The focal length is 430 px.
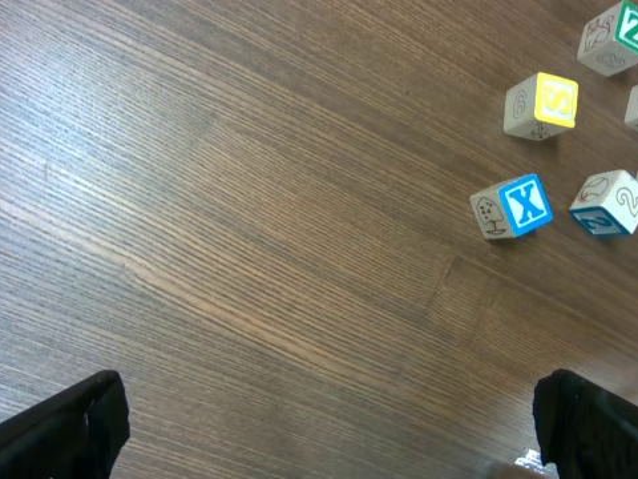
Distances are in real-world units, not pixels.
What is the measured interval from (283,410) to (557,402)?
175mm

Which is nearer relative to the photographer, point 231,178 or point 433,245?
point 231,178

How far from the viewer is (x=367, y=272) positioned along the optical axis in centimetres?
25.5

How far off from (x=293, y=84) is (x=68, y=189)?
0.13 meters

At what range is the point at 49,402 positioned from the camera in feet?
0.26

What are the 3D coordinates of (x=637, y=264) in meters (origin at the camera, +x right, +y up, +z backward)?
(0.229, -0.018, -0.298)

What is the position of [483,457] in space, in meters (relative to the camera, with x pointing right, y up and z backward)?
(0.103, -0.136, -0.264)

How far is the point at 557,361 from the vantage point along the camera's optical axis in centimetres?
27.9

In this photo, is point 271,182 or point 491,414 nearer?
point 271,182

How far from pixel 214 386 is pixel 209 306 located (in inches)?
1.68

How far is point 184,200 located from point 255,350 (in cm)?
9.0

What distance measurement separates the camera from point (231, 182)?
0.24m

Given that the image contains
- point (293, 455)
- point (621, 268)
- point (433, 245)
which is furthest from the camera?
point (621, 268)

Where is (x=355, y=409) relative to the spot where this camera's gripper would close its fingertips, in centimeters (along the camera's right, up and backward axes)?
(1.8, -6.4, -15.3)

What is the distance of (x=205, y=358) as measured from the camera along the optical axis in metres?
0.23

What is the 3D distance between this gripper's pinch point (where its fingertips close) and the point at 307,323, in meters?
0.15

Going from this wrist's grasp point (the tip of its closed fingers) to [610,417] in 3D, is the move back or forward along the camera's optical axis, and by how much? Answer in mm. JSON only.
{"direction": "back", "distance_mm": 23}

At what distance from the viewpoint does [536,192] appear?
24.4 cm

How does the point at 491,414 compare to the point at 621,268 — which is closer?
the point at 491,414

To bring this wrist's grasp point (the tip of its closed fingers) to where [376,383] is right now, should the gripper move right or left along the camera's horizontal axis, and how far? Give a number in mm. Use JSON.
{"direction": "right", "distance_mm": 31}

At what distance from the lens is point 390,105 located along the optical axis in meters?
0.26

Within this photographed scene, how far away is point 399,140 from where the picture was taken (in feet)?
0.87

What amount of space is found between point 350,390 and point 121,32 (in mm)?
234

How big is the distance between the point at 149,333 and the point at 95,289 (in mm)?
35

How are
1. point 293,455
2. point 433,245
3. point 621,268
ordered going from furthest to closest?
point 621,268 → point 433,245 → point 293,455

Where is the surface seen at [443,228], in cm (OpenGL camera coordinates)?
(7.8, 0.7, -26.7)

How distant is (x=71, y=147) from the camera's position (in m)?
0.23
